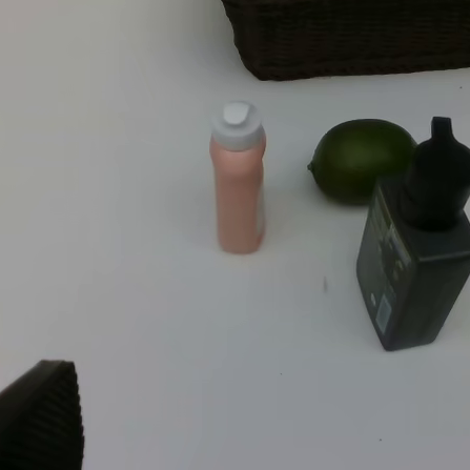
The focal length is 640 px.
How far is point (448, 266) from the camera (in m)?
0.311
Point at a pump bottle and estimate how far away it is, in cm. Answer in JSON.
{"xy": [417, 259], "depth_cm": 30.6}
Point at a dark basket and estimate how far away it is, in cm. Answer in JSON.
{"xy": [385, 18], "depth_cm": 48.8}
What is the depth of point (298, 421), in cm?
36.8
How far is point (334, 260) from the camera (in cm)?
43.6
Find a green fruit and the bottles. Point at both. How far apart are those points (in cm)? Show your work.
Green fruit: at (359, 160), depth ≈ 43.1 cm
Bottles: at (239, 191), depth ≈ 38.1 cm
Difference in the image plane ≈ 8.3 cm
Depth difference = 43.1 - 38.1 = 5.0 cm
Straight-line distance = √(difference in the image plane² + depth difference²) = √(8.3² + 5.0²) = 9.7 cm
